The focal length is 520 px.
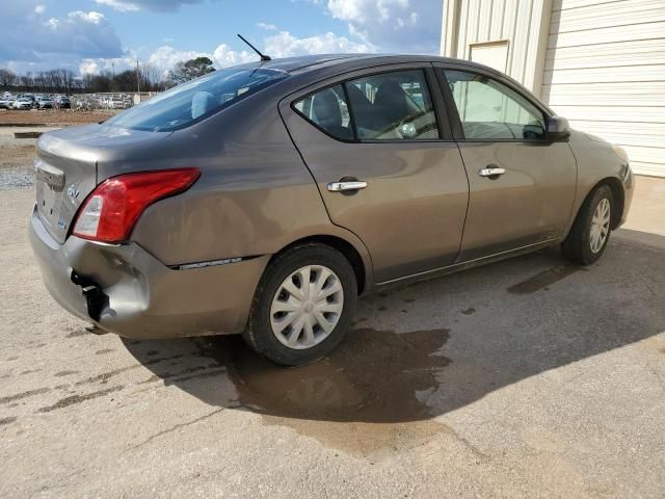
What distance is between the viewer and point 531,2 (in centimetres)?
883

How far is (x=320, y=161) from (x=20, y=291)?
2.78 meters

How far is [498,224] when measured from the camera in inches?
149

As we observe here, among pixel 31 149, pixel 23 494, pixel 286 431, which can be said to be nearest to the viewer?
pixel 23 494

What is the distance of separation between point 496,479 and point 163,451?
4.66 ft

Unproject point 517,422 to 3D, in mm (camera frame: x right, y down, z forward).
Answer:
(890, 830, 2518)

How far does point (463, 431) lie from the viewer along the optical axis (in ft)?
8.02

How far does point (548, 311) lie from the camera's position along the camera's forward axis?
380 centimetres

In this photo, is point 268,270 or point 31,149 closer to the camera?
point 268,270

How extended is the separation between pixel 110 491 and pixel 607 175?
436 centimetres

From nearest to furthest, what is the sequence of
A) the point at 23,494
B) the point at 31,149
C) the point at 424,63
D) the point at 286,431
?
1. the point at 23,494
2. the point at 286,431
3. the point at 424,63
4. the point at 31,149

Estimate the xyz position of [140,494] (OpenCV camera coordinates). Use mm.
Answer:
(-750, 957, 2053)

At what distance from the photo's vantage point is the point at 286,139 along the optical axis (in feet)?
9.01

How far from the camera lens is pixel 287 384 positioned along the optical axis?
285 centimetres

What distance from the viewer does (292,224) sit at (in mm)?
2695

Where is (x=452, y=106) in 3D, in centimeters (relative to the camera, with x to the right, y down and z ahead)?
(80, -96, 352)

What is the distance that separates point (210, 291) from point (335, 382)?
0.87 m

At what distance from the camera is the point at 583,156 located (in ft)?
14.1

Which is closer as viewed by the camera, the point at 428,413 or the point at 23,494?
the point at 23,494

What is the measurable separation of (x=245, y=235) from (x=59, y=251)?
92 cm

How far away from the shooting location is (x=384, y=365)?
10.0 feet

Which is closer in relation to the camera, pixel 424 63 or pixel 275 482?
pixel 275 482

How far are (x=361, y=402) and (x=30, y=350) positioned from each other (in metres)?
2.02
